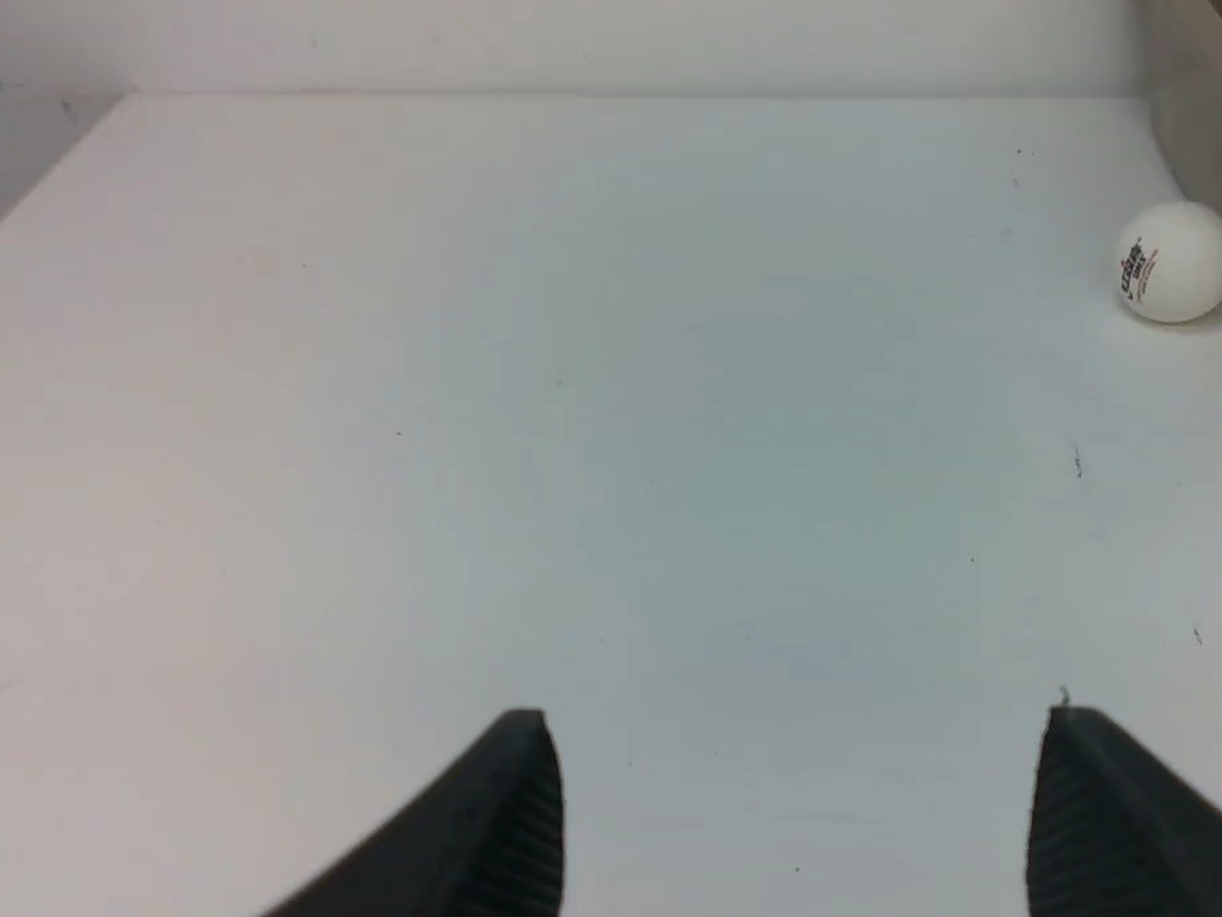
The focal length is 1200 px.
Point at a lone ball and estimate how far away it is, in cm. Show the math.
Position in the image: (1176, 262)
Opposite edges: (1176, 201), (1176, 323)
Span in the image = 323 − 201 = 122 px
Physical span ≈ 4.0 cm
Depth = focal length × physical span ÷ span in the image = 1200 × 4.0 ÷ 122 = 39.3 cm
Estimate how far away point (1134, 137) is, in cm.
52.5
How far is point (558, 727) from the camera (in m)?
0.28
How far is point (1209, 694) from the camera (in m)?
0.29
